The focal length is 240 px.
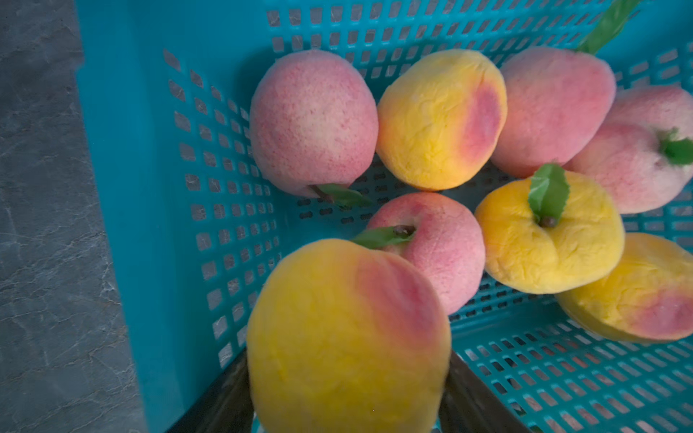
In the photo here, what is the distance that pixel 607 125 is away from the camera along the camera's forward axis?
0.155 metres

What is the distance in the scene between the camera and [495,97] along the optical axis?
0.406 ft

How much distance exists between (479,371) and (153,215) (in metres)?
0.206

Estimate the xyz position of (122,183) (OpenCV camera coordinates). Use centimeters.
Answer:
(-6.6, -1.0, 7.2)

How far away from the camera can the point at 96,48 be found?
2.81 inches

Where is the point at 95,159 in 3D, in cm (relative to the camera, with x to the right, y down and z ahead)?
(-7.3, -1.6, 7.1)

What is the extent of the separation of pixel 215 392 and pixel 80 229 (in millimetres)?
172

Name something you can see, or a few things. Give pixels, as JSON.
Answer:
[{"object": "yellow peach", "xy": [348, 337]}]

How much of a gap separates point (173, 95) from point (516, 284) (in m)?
0.191

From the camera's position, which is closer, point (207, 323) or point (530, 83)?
point (207, 323)

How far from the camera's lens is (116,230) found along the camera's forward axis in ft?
0.235

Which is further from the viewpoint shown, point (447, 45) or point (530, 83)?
point (447, 45)

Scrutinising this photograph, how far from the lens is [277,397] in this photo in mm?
67

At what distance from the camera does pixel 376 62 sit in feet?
0.526

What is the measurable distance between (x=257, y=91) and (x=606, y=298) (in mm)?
232

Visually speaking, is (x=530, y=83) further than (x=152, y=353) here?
Yes

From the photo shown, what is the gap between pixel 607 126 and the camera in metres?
0.155

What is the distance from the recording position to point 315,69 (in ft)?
0.360
